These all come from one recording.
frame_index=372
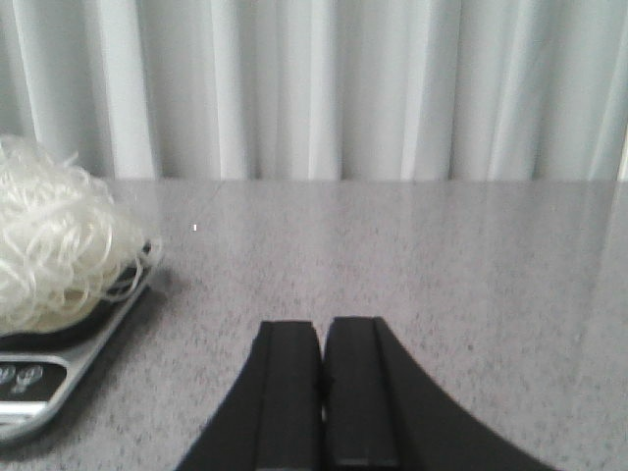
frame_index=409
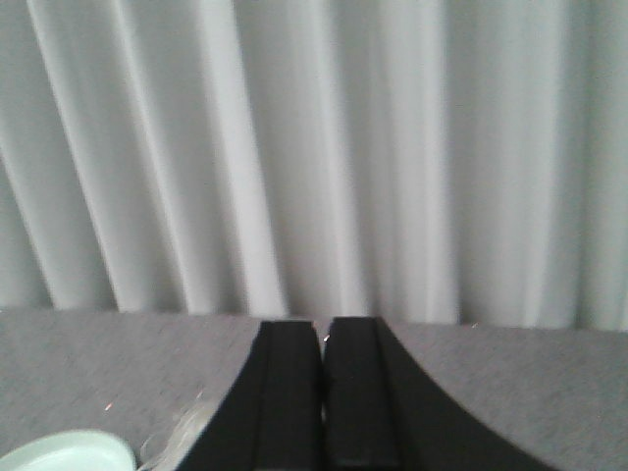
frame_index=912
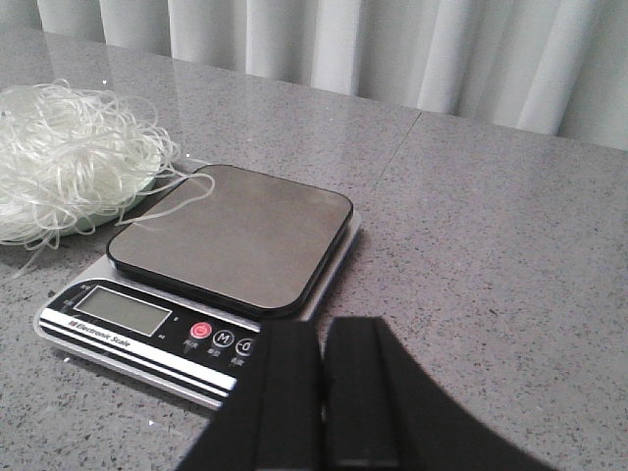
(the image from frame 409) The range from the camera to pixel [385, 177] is 0.69 m.
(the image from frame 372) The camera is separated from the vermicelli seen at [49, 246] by 0.29 m.
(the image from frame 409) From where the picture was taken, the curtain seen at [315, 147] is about 0.69 m away.
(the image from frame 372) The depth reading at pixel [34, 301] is 0.28 m.
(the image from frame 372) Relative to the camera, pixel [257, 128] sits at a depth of 0.73 m.
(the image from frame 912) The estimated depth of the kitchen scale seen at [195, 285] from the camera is 0.29 m.
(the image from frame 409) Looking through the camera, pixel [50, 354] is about 0.75 m away.
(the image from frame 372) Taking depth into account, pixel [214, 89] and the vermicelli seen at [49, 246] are 0.45 m apart.
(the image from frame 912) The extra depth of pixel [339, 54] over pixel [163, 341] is 0.39 m.
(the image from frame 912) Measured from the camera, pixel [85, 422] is 0.25 m away.
